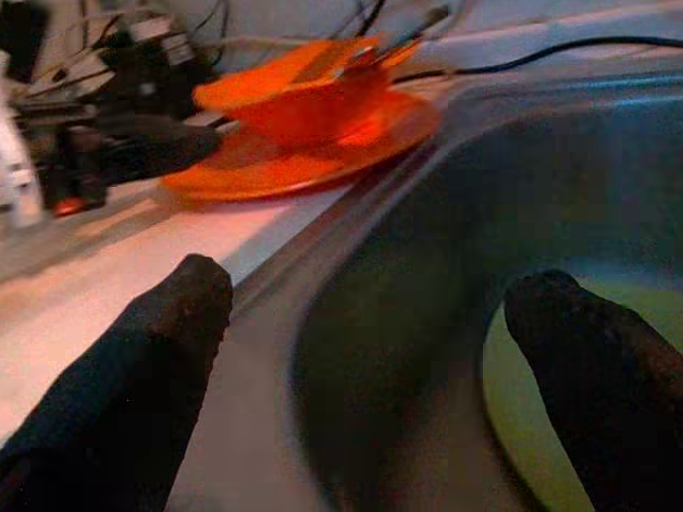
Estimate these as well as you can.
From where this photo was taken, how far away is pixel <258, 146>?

14.7 in

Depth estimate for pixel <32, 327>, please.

9.0 in

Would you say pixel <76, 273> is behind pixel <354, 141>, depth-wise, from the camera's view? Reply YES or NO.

NO

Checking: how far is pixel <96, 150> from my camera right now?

9.8 in

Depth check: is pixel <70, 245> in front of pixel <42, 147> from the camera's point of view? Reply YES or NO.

NO

